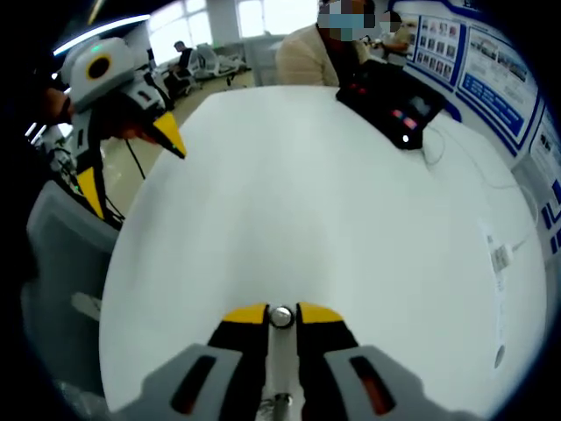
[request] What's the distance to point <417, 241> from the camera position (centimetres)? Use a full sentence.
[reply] In camera coordinates, point <417, 241> has a depth of 16.9 centimetres.
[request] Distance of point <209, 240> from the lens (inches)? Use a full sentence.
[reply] In this image, the depth of point <209, 240> is roughly 7.2 inches.
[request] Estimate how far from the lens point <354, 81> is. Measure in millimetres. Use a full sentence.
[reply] In this image, the depth of point <354, 81> is roughly 314 millimetres.
